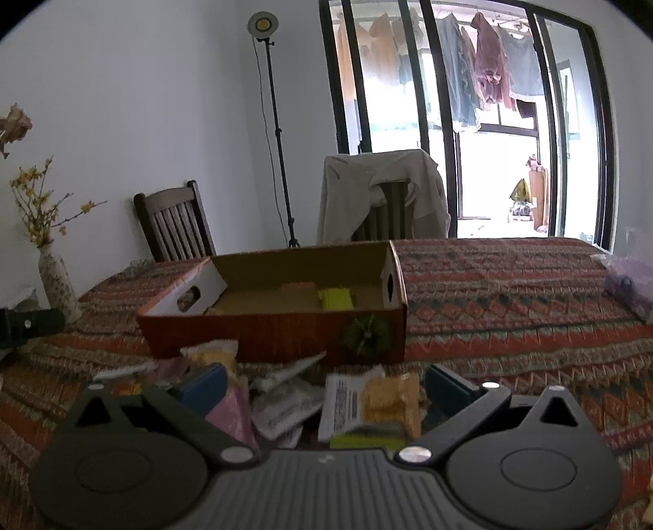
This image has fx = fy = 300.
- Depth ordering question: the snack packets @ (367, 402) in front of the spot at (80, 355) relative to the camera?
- yep
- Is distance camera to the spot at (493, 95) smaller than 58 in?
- nope
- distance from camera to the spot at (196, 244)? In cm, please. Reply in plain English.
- From the lens, the spot at (196, 244) is about 120.7 cm away.
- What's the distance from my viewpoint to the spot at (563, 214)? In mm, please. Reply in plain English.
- The camera sees the spot at (563, 214) at a depth of 1807 mm.
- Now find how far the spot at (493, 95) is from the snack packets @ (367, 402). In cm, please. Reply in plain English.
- The actual distance between the snack packets @ (367, 402) and the spot at (493, 95) is close to 346.0 cm.
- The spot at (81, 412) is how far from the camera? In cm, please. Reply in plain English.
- Seen from the camera, the spot at (81, 412) lies at a depth of 5.9 cm.
